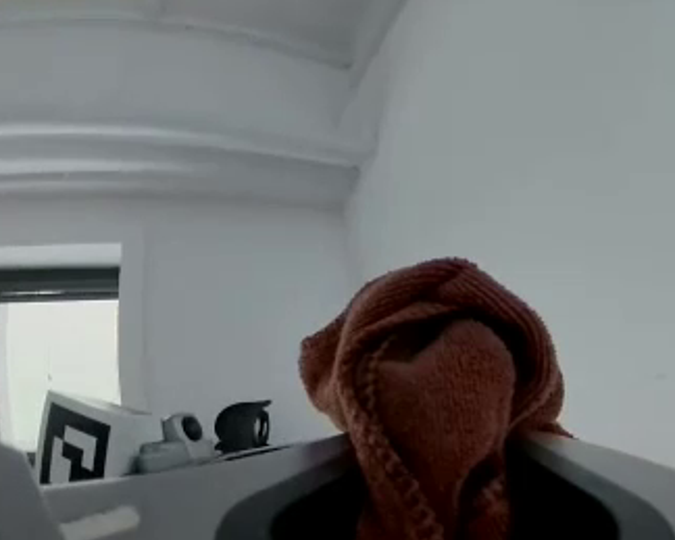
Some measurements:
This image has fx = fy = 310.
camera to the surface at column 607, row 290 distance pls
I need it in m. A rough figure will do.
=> 0.43m
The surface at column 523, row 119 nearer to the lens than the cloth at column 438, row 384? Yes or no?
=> no
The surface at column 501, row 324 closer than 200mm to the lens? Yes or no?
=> yes
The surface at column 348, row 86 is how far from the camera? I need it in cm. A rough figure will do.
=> 194cm
